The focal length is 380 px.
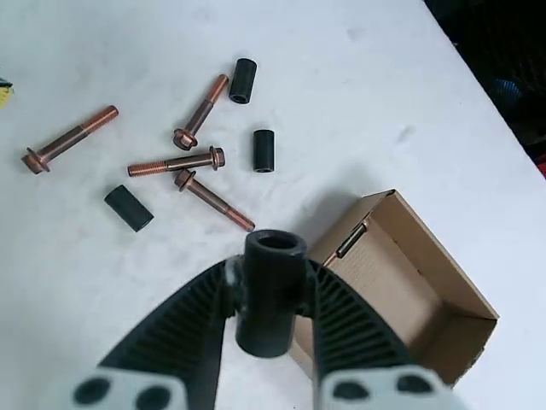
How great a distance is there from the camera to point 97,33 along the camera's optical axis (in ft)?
0.980

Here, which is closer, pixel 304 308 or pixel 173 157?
pixel 304 308

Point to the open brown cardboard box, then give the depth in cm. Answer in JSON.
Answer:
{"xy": [409, 287], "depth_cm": 36.9}

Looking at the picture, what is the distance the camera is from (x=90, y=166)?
0.289 metres

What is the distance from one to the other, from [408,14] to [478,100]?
12.2 centimetres

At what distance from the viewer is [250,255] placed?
11.9 centimetres

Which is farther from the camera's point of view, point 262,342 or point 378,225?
point 378,225

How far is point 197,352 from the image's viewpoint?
0.291 feet

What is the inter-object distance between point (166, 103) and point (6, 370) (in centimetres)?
22.3

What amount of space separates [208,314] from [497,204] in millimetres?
413

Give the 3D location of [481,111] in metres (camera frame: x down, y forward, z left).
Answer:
(-0.104, 0.428, -0.223)

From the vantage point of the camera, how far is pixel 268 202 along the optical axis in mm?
333

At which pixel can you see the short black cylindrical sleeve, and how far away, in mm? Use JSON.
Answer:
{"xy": [272, 300], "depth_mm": 120}

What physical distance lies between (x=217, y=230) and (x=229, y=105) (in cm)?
10.7

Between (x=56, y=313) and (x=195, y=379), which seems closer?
(x=195, y=379)

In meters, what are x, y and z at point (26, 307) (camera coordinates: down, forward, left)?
(0.070, 0.267, 0.176)

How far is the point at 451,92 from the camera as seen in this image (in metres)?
0.416

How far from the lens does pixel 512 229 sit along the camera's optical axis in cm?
42.8

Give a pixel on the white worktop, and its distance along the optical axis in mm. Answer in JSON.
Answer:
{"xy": [85, 273], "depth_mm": 282}

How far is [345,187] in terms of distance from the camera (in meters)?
0.361
